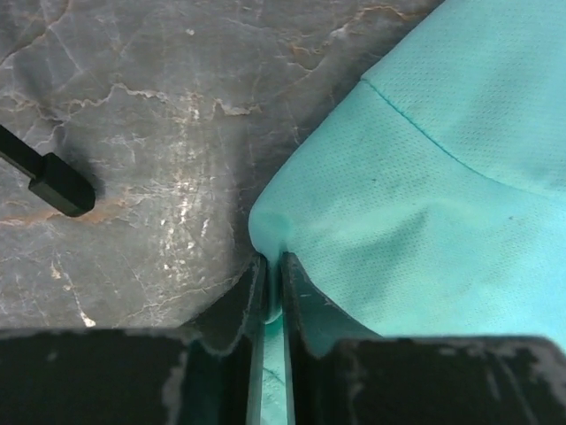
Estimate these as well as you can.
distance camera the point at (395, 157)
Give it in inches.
5.2
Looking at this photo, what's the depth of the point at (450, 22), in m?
0.121
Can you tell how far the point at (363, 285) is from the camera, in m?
0.152
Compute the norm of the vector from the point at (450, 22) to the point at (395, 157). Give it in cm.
4.5
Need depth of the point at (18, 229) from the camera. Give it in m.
0.143
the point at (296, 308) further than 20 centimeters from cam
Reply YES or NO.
NO
